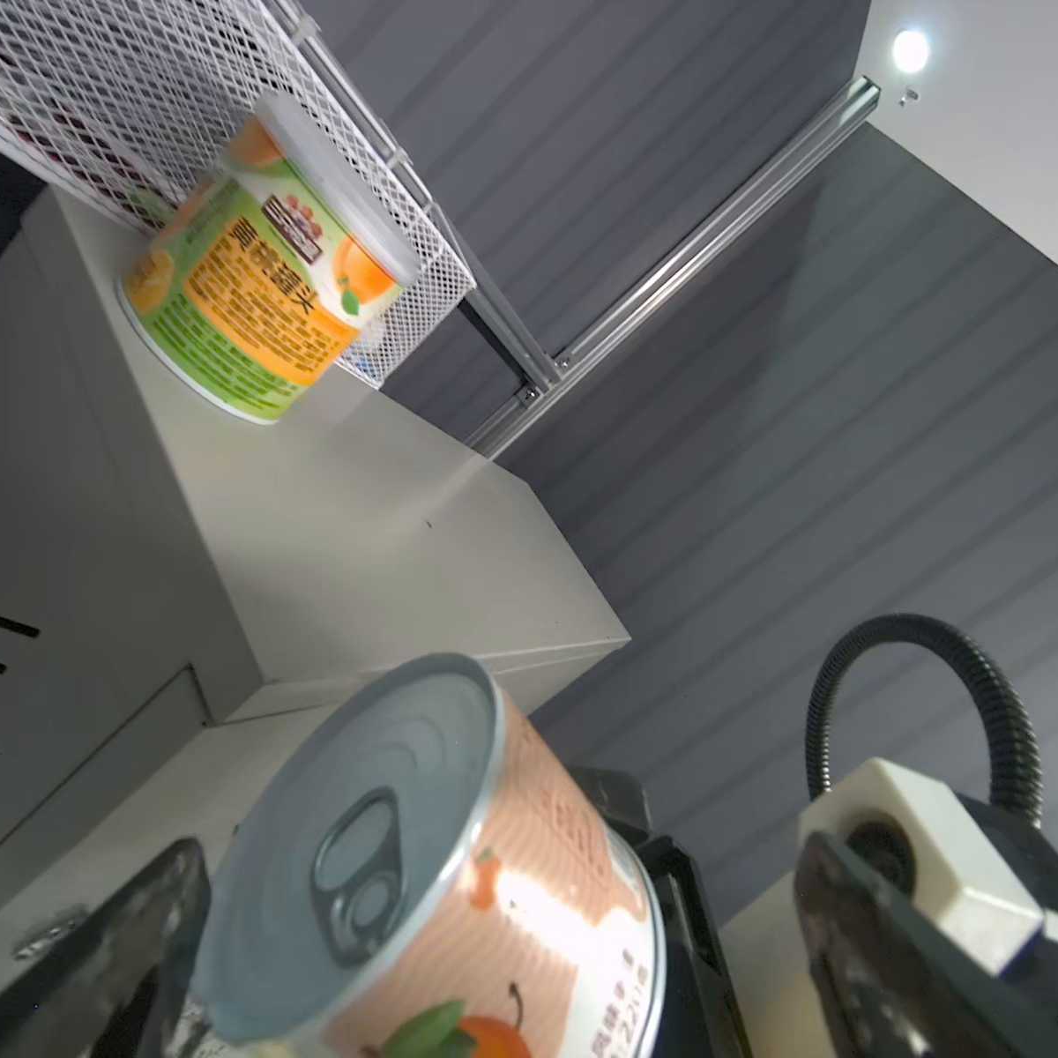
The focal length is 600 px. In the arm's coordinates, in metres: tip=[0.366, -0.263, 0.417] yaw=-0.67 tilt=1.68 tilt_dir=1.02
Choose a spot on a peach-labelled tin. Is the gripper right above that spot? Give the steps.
Peach-labelled tin: at (429, 870)
Going straight down, the gripper lands at: (488, 877)
Gap right in the image ~ -0.007 m
Gap up in the image ~ -0.001 m
Image right, in the arm's axes = (cos(yaw), sin(yaw)) = (cos(-0.67), sin(-0.67)) = (0.784, -0.621)
Image up, in the arm's axes = (-sin(yaw), cos(yaw)) = (0.621, 0.784)
Move = gap right * image right + gap up * image up = -0.007 * (0.784, -0.621) + (-0.001) * (0.621, 0.784) = (-0.006, 0.004) m
Goal = tip + move = (0.366, -0.263) + (-0.006, 0.004) = (0.360, -0.259) m
Length of the move = sqrt((-0.006)**2 + 0.004**2) = 0.007 m
Lined up (within 0.02 m)? 0.007 < 0.02, so yes
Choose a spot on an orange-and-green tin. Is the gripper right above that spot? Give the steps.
Orange-and-green tin: at (262, 266)
Going straight down, the gripper lands at: (488, 877)
Gap right in the image ~ -0.122 m
Gap up in the image ~ 0.142 m
Image right, in the arm's axes = (cos(yaw), sin(yaw)) = (cos(-0.67), sin(-0.67)) = (0.784, -0.621)
Image up, in the arm's axes = (-sin(yaw), cos(yaw)) = (0.621, 0.784)
Move = gap right * image right + gap up * image up = -0.122 * (0.784, -0.621) + 0.142 * (0.621, 0.784) = (-0.007, 0.187) m
Goal = tip + move = (0.366, -0.263) + (-0.007, 0.187) = (0.359, -0.076) m
Length of the move = sqrt((-0.007)**2 + 0.187**2) = 0.187 m
Lined up (within 0.02 m)? 0.187 >= 0.02, so no
